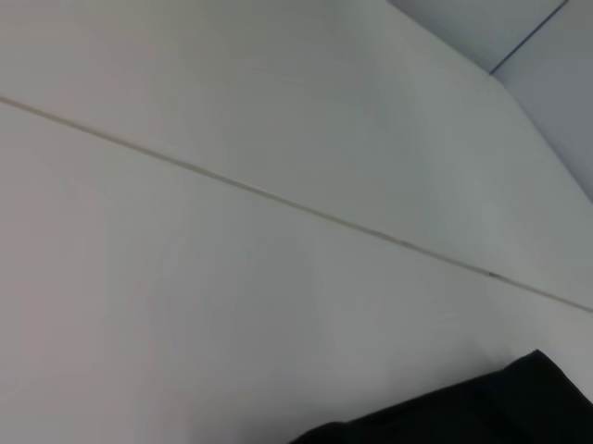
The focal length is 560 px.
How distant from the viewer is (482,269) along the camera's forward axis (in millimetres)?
461

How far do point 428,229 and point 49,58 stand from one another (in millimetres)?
293

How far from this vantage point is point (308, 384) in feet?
0.840

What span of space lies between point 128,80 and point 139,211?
0.325ft

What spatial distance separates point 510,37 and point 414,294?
82.5 centimetres

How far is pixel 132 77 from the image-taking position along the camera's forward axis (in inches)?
12.76

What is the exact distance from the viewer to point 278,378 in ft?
0.810

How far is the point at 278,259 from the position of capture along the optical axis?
0.301 metres

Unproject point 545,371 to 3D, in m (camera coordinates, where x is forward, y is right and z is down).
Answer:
(0.384, 0.171, 0.099)

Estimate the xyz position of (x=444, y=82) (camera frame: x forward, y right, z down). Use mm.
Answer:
(794, 215, -199)

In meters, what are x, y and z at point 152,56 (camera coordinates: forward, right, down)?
(0.352, -0.085, -0.104)

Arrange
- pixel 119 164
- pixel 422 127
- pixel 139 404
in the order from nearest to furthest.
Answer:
pixel 139 404, pixel 119 164, pixel 422 127

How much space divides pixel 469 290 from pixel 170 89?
256 millimetres

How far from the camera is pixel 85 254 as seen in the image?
22.6cm

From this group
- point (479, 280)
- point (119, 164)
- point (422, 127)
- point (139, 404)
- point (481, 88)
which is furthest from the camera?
point (481, 88)

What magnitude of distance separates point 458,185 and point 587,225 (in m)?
0.327

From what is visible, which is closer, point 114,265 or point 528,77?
point 114,265

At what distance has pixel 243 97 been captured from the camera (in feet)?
1.291

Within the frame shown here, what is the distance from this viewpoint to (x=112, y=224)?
245mm

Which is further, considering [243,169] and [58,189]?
[243,169]

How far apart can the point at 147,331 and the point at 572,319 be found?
0.431 meters

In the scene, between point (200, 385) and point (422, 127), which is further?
point (422, 127)

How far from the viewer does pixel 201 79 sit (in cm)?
37.4
